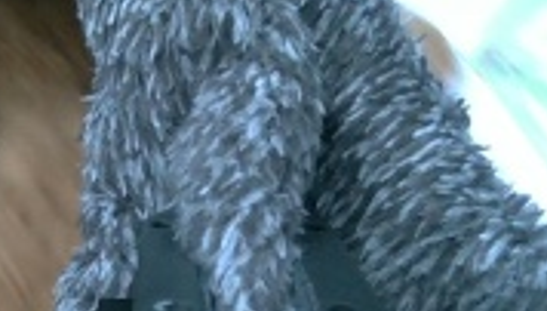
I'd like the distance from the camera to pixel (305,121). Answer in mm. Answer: 96 mm
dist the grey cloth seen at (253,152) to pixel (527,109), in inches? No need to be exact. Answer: 10 in
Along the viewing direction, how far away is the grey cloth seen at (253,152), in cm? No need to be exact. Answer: 9 cm
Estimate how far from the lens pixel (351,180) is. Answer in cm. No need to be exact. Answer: 10 cm
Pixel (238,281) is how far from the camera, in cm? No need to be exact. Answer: 8 cm
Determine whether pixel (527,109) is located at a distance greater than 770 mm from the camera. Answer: no
